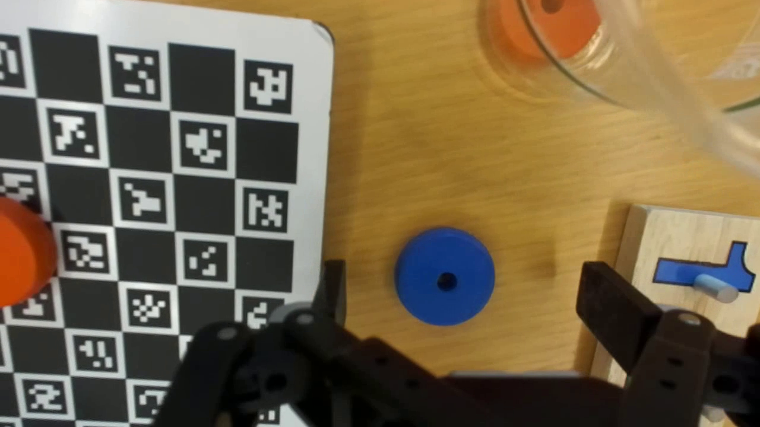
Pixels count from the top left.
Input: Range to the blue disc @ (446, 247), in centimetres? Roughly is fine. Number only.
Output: 16
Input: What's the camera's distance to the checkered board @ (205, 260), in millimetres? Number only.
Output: 151
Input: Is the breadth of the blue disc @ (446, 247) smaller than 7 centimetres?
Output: Yes.
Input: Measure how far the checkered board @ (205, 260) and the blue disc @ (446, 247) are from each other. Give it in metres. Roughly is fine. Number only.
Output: 0.09
